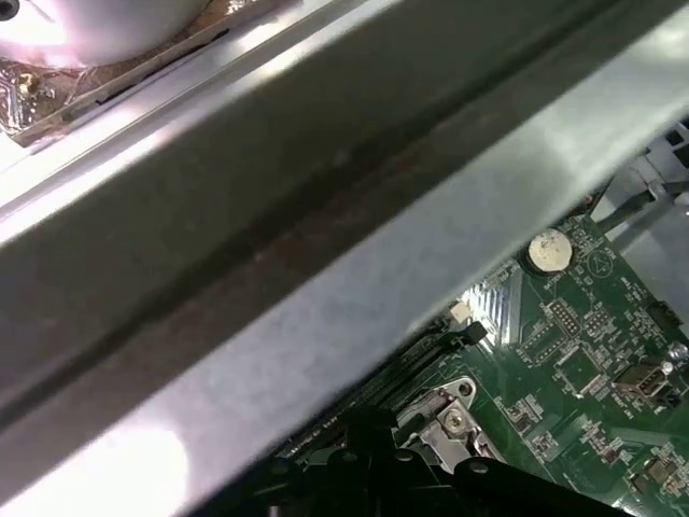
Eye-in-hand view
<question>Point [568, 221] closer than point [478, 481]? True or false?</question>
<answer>false</answer>
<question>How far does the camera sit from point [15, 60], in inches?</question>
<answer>Point [15, 60] sits about 7.6 inches away.</answer>
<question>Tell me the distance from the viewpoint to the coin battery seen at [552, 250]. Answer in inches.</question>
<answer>Approximately 7.3 inches.</answer>
